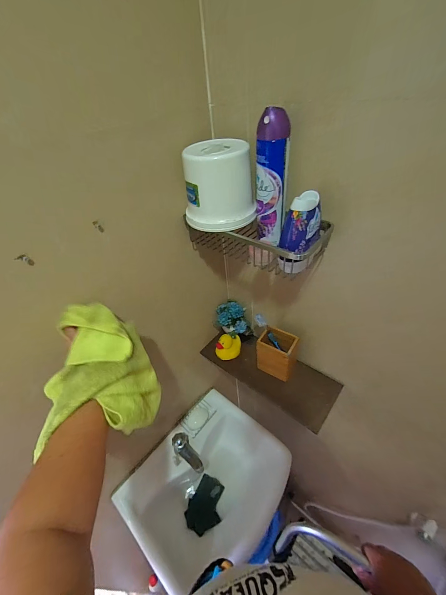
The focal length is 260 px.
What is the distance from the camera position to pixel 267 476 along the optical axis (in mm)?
786

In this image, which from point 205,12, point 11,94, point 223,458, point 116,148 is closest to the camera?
point 11,94

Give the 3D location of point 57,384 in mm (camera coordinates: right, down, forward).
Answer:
(-252, 133, 394)

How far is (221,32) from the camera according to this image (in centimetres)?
40.5

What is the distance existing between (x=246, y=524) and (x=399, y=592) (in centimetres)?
43.0

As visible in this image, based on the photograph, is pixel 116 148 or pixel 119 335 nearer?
pixel 119 335

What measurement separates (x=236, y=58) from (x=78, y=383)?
0.556m

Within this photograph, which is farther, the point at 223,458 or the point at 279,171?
the point at 223,458

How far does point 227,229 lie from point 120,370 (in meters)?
0.296

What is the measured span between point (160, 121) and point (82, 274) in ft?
1.102

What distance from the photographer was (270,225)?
19.04 inches

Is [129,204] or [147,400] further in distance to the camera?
[129,204]

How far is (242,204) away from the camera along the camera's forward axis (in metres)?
0.476

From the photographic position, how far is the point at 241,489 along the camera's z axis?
80.3 cm

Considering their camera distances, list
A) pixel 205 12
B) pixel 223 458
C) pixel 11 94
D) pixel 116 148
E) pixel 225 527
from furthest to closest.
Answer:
pixel 223 458
pixel 225 527
pixel 116 148
pixel 205 12
pixel 11 94

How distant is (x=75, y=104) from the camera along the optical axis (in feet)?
1.384

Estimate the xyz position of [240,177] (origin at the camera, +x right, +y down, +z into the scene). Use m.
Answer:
(0.031, -0.208, 0.452)

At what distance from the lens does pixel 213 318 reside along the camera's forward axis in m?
0.798

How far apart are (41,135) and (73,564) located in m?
0.556

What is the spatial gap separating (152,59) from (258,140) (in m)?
0.242

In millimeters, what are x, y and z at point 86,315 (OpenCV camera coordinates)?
(-222, 29, 419)

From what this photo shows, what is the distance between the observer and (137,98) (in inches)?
18.24

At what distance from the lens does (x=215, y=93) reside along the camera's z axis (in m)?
0.464
